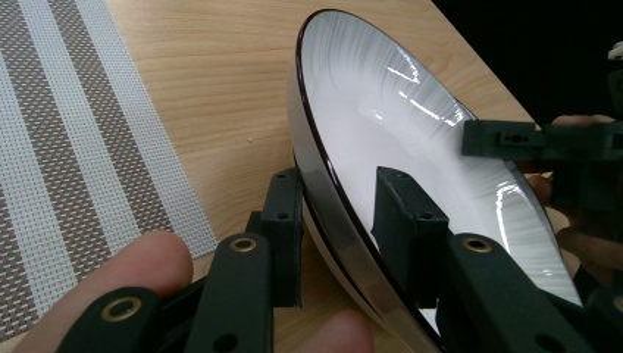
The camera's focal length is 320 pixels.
how much further back is point x=243, y=37 compared to point x=401, y=333
Measure in cm. Round it. Tell me briefly.
Roughly 13 centimetres.
Which is nearer to the camera, would you say: point x=3, y=155 or point x=398, y=90? Tell me briefly.
Closer: point x=3, y=155
Which of these is closer to the viewer: point x=19, y=83 or point x=359, y=149? Tell me briefly.
Looks like point x=19, y=83.
